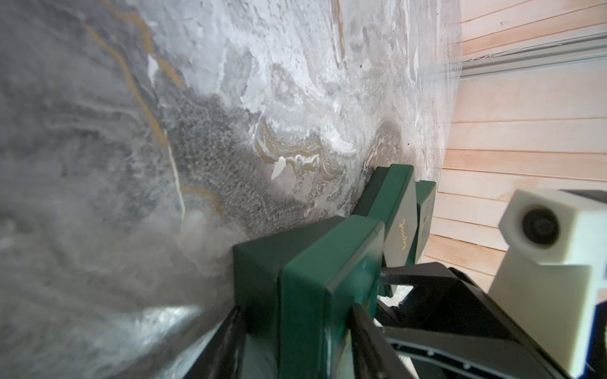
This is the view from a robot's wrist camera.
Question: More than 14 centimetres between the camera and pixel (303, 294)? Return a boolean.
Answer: False

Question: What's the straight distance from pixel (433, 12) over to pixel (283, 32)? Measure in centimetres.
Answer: Close to 29.5 centimetres.

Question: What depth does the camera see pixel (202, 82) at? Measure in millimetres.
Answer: I'd estimate 75 millimetres.

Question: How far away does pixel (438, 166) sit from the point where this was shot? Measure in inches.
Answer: Looks like 20.7 inches.

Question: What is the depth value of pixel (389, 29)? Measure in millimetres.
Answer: I'd estimate 185 millimetres.

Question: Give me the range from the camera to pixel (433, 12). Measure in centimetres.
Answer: 27.6 centimetres, roughly.

